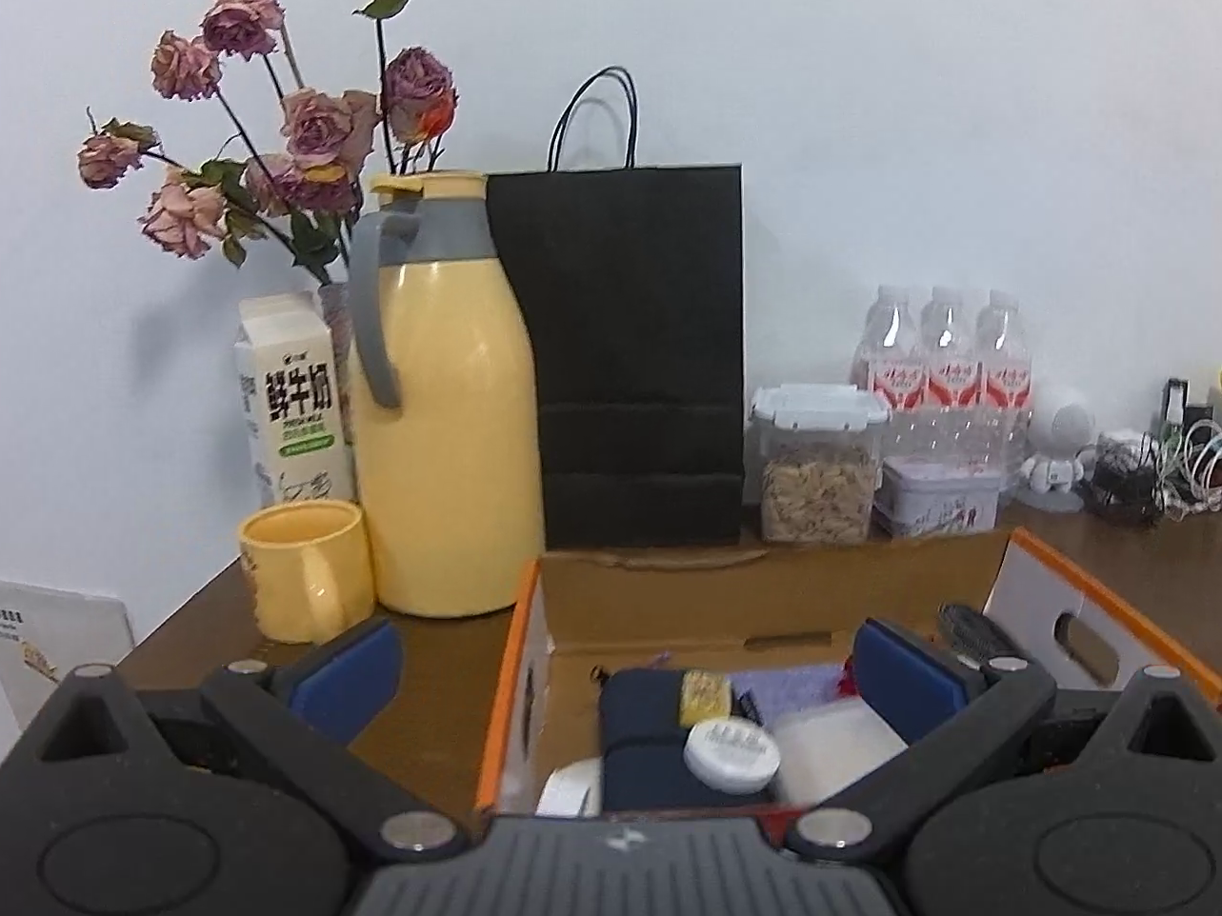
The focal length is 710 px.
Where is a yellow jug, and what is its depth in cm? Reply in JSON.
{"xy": [445, 410], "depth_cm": 46.1}
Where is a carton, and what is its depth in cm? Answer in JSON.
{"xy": [287, 368], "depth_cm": 53.3}
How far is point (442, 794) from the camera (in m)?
0.311
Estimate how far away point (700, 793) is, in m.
0.261
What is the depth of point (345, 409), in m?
0.576
